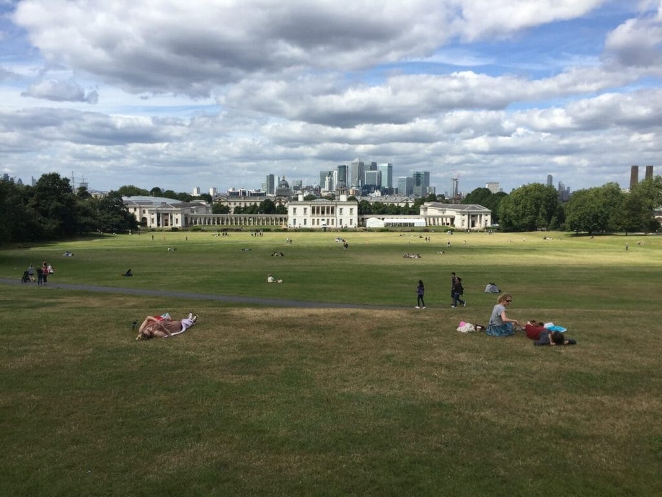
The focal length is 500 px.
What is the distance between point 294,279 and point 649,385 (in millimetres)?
27314

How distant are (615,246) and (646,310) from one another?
62756mm

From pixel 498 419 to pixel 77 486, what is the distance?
706 centimetres

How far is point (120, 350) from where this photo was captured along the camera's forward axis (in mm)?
13508

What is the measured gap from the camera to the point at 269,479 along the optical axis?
294 inches

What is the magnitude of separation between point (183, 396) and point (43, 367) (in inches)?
160

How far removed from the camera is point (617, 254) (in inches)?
2530

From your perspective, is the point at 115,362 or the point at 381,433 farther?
the point at 115,362

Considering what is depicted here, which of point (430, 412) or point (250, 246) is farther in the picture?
point (250, 246)

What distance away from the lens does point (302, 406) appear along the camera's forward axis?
9875mm

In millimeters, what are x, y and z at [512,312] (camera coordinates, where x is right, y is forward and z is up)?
(7090, 19719, -2490)

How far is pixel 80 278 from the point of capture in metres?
36.8

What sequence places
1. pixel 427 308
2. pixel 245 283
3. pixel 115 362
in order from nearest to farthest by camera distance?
pixel 115 362 → pixel 427 308 → pixel 245 283

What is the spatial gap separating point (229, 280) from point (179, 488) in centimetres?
2927

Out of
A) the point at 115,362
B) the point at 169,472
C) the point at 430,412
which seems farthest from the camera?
the point at 115,362

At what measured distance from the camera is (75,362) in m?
12.4

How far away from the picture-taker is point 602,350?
43.7ft

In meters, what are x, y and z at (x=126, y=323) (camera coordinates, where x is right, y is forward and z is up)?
(-6.73, 16.58, -2.48)

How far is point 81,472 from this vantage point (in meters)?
7.57

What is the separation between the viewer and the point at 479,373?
38.4 ft

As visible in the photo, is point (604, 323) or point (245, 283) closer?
point (604, 323)

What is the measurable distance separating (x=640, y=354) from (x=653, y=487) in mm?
6703

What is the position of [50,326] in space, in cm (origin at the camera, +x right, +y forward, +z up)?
(-888, 1595, -246)
